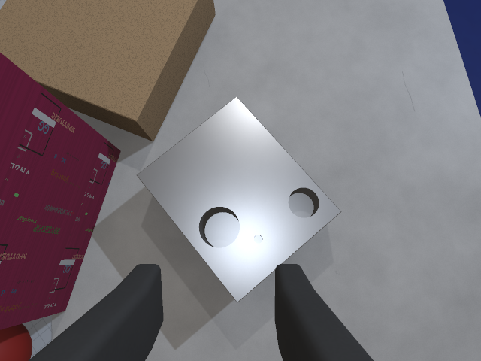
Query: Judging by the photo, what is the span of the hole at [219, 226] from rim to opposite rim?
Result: About 1.3 inches
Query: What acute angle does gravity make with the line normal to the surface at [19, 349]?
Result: About 81°
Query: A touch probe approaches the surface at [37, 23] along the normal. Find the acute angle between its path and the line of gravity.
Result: About 0°
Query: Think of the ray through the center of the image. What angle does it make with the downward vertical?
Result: About 12°
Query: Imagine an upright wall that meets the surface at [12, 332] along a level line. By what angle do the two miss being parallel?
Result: About 12°
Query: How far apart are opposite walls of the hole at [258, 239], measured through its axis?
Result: About 0.3 inches
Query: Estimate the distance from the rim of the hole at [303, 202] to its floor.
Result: About 1.0 inches
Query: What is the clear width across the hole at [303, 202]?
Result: About 1.0 inches
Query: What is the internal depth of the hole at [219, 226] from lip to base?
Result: About 1.4 inches
